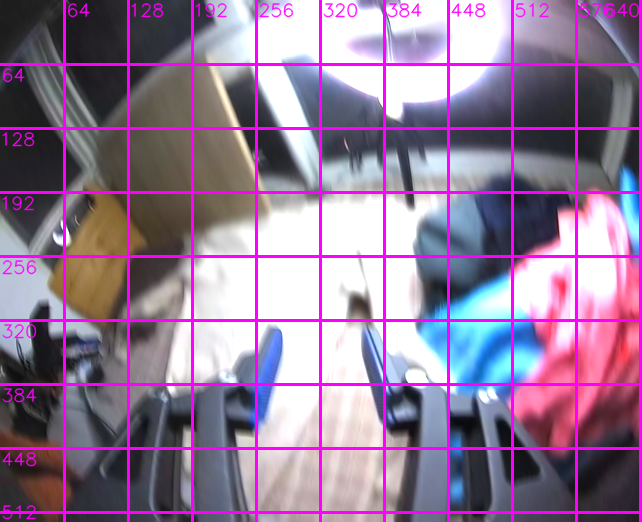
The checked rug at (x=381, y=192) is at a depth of 50.9 cm.
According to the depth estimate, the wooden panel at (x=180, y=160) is 51.2 cm from the camera.
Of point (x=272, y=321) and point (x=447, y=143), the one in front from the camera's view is point (x=272, y=321).
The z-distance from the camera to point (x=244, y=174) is 52.9 cm.
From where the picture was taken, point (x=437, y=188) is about 46.4 cm away.
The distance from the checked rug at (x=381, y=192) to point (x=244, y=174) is 31.6 cm.
